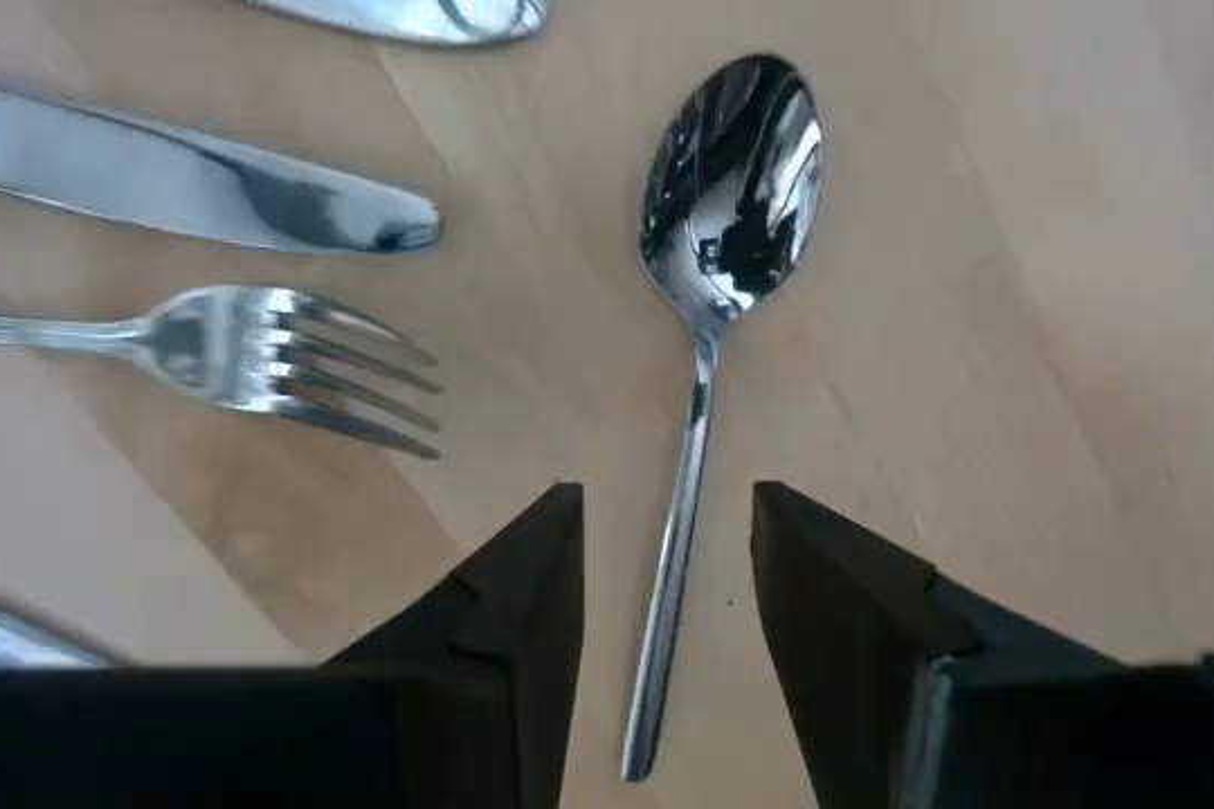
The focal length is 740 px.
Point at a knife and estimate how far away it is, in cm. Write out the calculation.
Location: (118, 167)
Opposite edges: (142, 224), (165, 124)
Size in pixels = sqrt((165 - 142)^2 + (224 - 124)^2) = 103 px
Real size ≈ 2.1 cm
Depth = focal length * real size / size in pixels = 740 * 2.1 / 103 = 15.1 cm
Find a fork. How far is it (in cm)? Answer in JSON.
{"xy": [219, 340], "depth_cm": 15.5}
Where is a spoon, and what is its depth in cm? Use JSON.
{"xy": [731, 194], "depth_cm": 14.5}
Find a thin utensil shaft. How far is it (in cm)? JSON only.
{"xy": [662, 621], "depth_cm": 18.1}
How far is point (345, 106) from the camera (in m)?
0.149
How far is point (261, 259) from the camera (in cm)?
15.5
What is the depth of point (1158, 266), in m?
0.170
